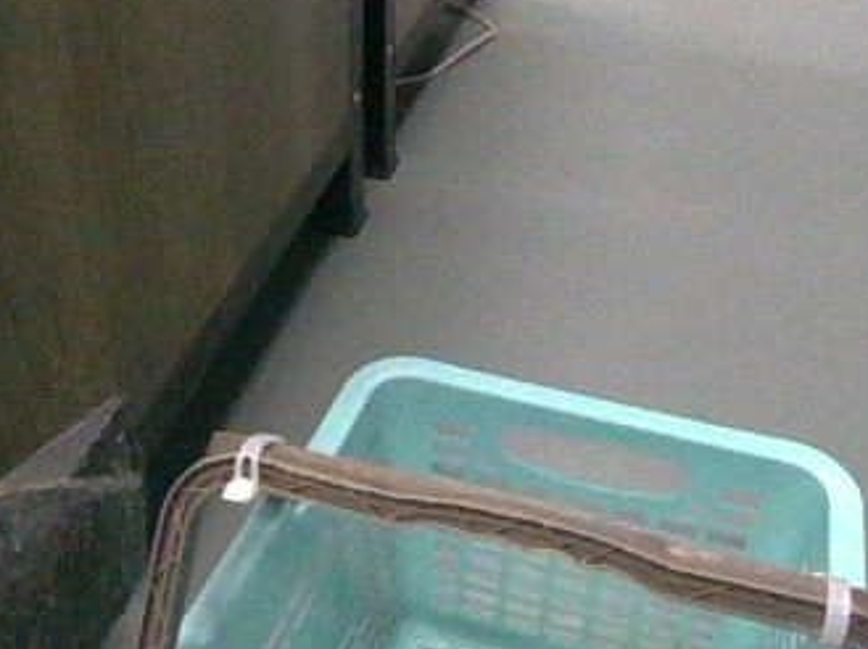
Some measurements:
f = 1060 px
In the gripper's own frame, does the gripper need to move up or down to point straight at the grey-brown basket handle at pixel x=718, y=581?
Down.
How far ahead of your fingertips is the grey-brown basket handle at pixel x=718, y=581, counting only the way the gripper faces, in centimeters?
16.4 centimeters.
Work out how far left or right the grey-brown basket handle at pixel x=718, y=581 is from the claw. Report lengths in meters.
Right 0.072 meters.
